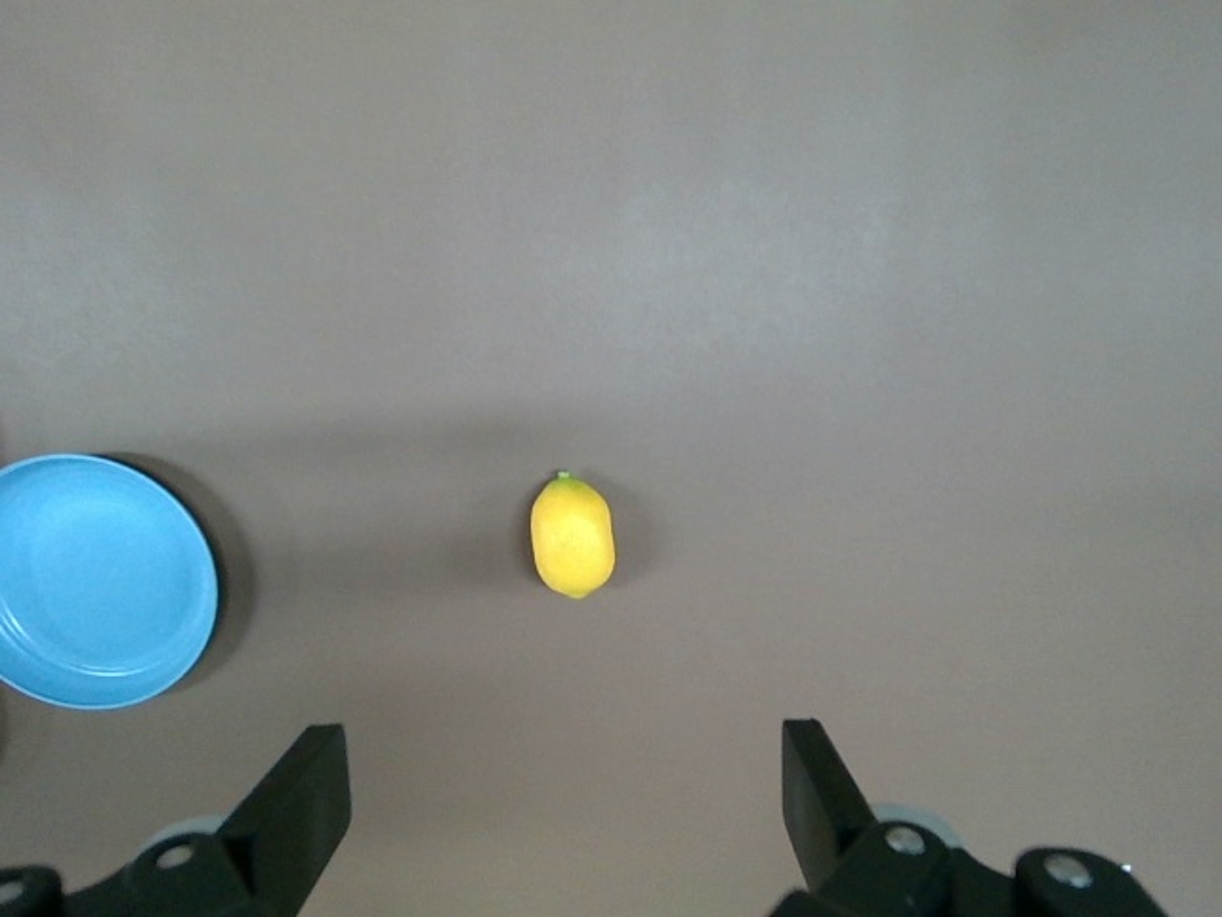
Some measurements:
### Can you estimate how wide the lemon seen at (x=569, y=514) actually is?
about 5.6 centimeters

### Find the distance between the lemon seen at (x=569, y=514) and the blue plate seen at (x=107, y=572).
about 36.0 centimeters

### Report the longest visible dimension of the lemon seen at (x=569, y=514).
about 8.4 centimeters

